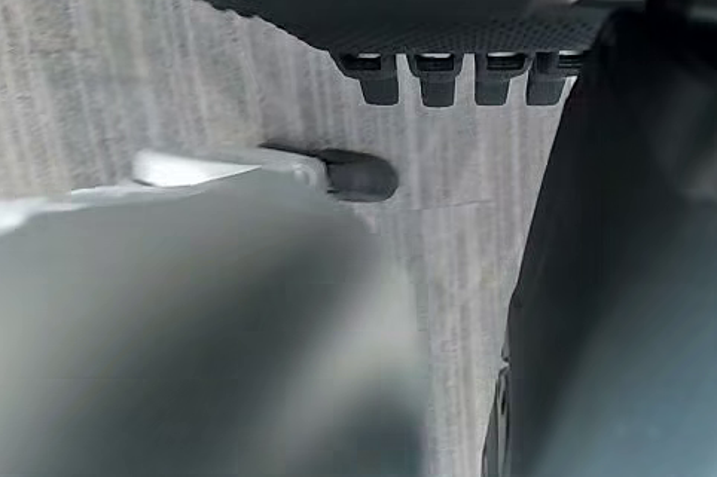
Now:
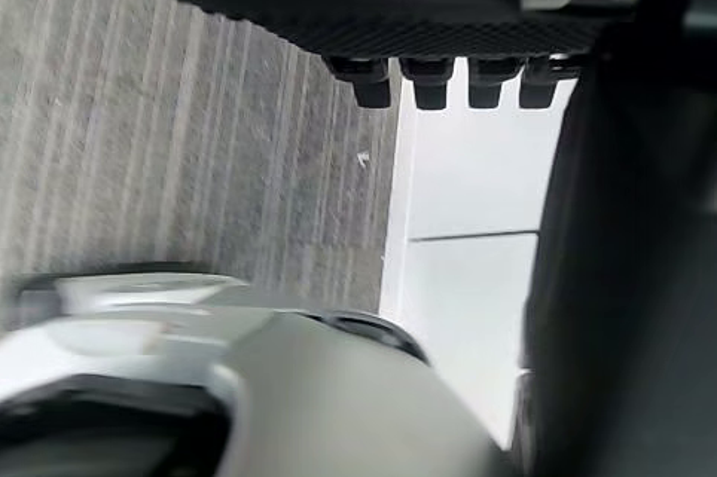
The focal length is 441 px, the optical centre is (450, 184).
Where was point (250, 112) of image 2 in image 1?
out of view
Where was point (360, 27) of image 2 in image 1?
on the gripper
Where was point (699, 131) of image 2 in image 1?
on the gripper
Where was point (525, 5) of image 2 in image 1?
on the gripper
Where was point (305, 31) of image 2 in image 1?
on the gripper
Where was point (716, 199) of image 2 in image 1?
on the gripper
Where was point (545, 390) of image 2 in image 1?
on the gripper
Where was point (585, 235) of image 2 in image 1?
on the gripper
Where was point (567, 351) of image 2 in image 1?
on the gripper
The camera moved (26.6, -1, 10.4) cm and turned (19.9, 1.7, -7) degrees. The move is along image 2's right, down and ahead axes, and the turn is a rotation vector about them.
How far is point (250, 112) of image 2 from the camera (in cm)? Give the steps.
In image 1: out of view, so can't triangulate
Depth by eye ~ 58.9 cm
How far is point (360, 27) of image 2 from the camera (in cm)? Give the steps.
In image 1: it moves with the camera, so can't triangulate
Depth by eye ~ 6.7 cm
